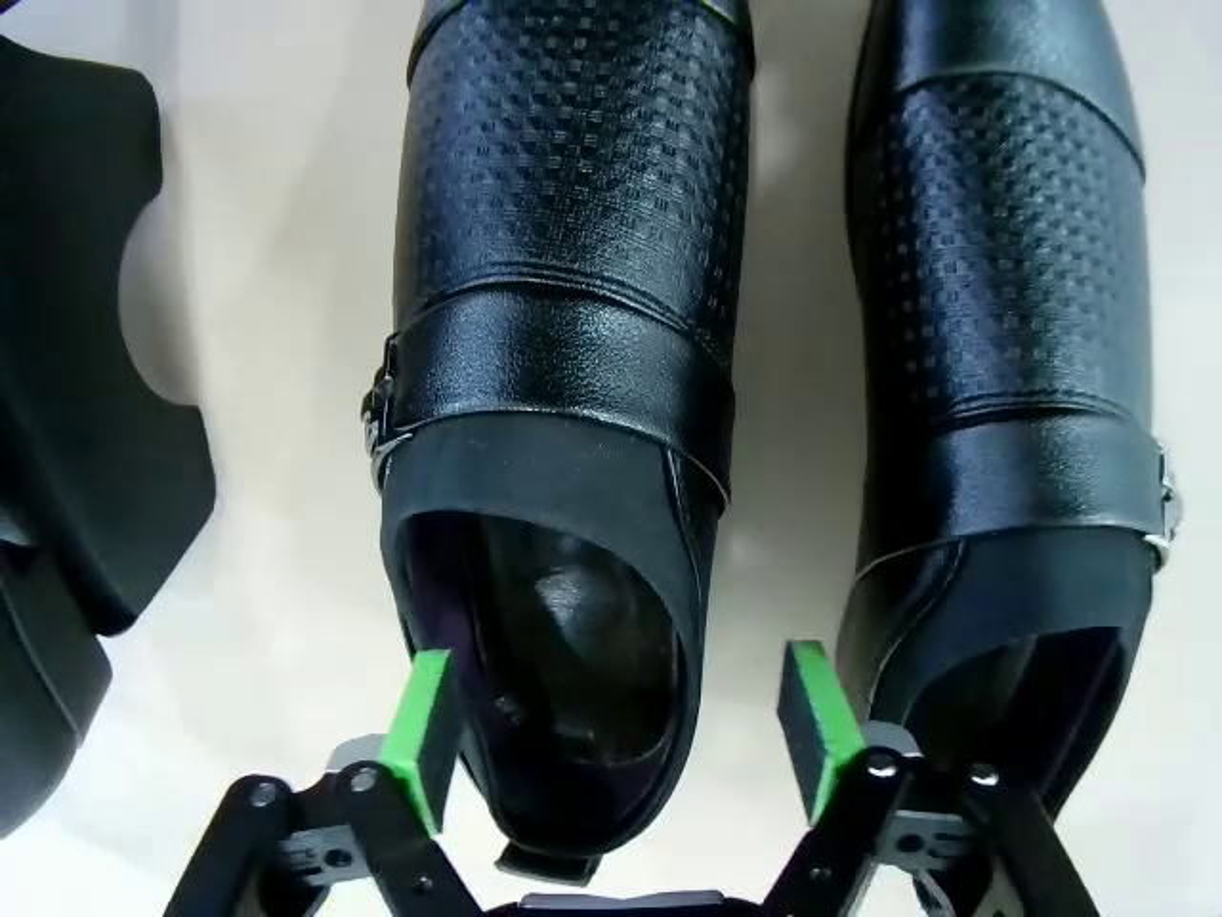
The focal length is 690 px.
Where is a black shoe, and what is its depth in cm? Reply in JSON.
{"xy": [548, 405], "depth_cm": 12.0}
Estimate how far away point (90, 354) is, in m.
0.169
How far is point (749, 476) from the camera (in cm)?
20.7
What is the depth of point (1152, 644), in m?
0.215
